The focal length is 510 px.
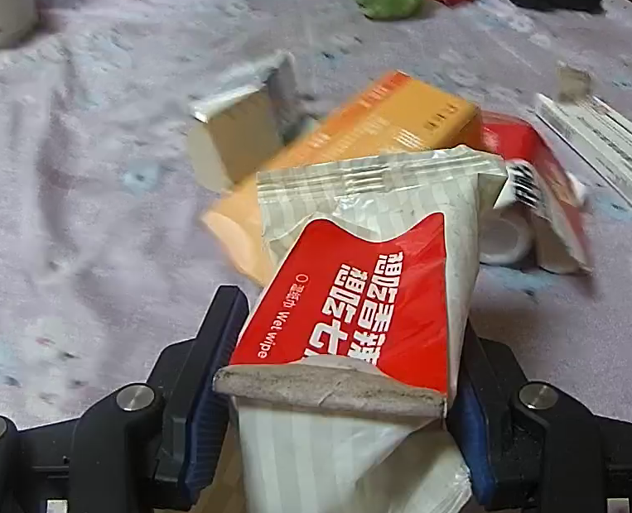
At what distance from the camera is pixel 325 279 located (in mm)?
106

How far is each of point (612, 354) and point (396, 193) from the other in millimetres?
112

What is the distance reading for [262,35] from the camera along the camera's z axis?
38.8 centimetres

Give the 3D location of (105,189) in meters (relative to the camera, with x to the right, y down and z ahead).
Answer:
(-0.105, -0.030, 0.237)

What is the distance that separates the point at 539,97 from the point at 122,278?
25.7cm

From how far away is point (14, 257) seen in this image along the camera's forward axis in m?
0.201

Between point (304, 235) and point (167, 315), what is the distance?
0.088 m

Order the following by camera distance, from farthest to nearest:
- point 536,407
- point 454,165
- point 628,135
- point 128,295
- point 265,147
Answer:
point 628,135 → point 265,147 → point 128,295 → point 454,165 → point 536,407

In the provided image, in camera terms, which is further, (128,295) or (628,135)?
(628,135)

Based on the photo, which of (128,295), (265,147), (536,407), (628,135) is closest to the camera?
(536,407)

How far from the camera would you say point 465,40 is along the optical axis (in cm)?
38.3

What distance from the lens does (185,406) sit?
0.080 m

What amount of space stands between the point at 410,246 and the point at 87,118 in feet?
0.822

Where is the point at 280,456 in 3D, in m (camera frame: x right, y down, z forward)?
(-0.006, 0.035, 0.084)

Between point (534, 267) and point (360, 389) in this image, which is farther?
point (534, 267)

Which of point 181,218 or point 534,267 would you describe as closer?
point 534,267

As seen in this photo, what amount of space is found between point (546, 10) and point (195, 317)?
48.4 cm

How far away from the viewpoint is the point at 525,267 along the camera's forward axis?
0.201m

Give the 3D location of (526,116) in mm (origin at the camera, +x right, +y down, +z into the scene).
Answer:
(133, -85, 294)

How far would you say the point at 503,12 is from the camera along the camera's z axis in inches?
16.99

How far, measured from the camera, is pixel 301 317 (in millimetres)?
97

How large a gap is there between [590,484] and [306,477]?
4.6 centimetres

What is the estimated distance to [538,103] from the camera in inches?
11.24
